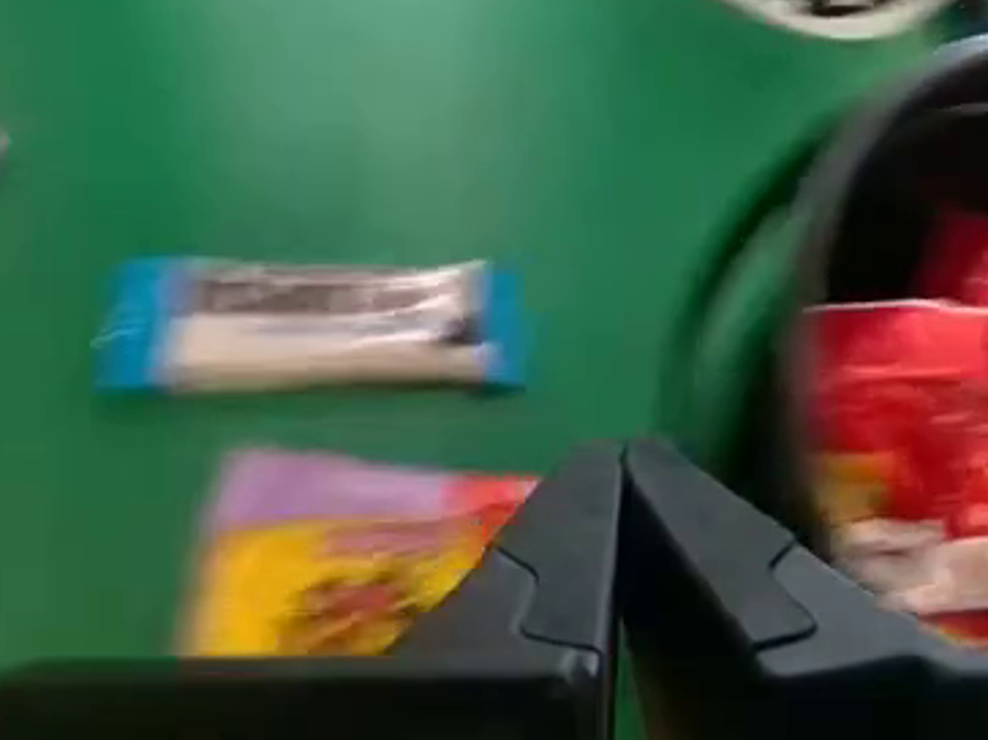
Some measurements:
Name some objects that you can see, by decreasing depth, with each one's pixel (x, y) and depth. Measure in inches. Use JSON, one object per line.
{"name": "blue candy packet", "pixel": [175, 325], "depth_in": 7.9}
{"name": "red yellow candy packet", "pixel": [303, 553], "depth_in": 7.3}

